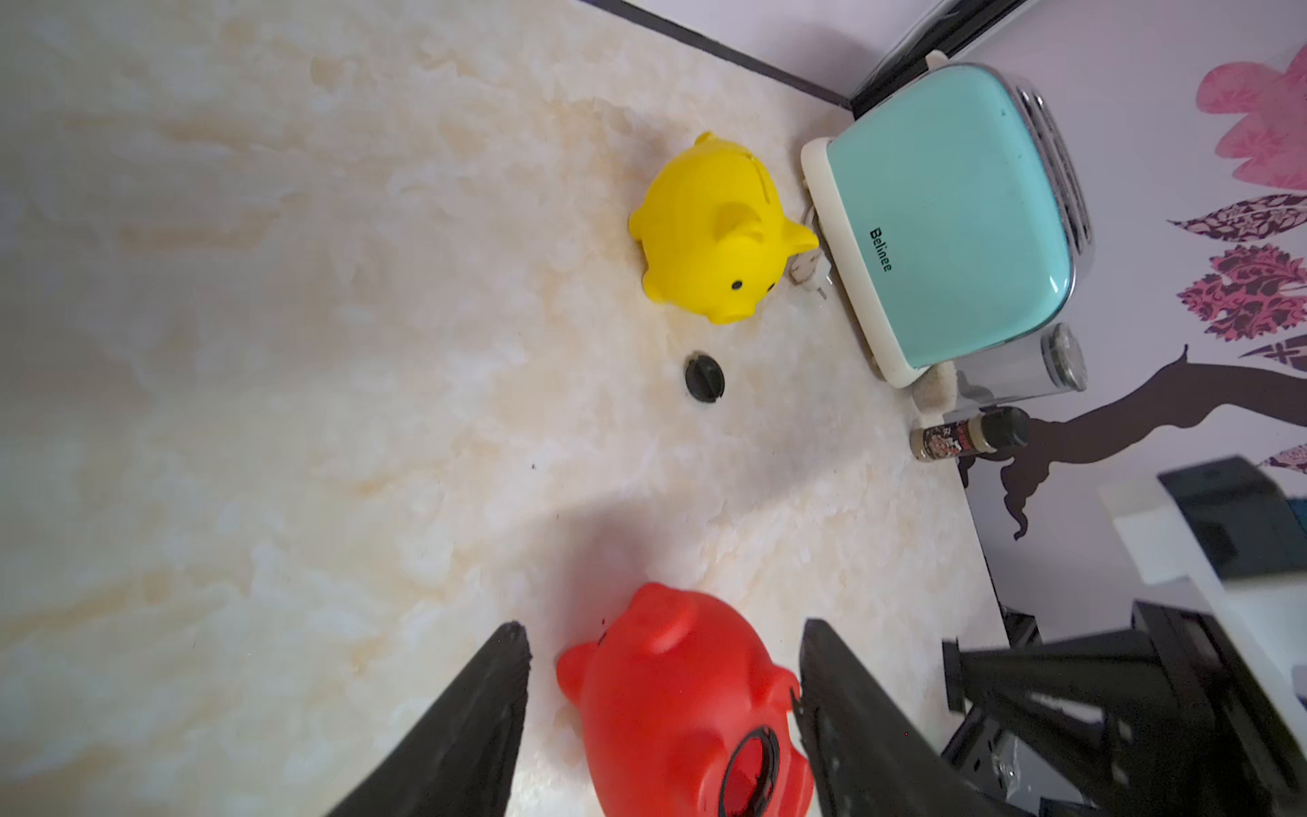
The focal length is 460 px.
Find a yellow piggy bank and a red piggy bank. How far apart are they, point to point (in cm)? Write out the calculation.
Yellow piggy bank: at (719, 239), depth ≈ 28.8 cm
Red piggy bank: at (678, 690), depth ≈ 20.0 cm
Gap across the image ≈ 21.4 cm
Depth gap = 28.8 − 20.0 = 8.8 cm
Total distance = √(gap across the image² + depth gap²) = √(21.4² + 8.8²) = 23.1 cm
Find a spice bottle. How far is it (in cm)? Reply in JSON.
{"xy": [996, 429], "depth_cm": 47.1}
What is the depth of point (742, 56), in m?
0.546
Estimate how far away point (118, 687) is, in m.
0.170
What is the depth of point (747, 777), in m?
0.219
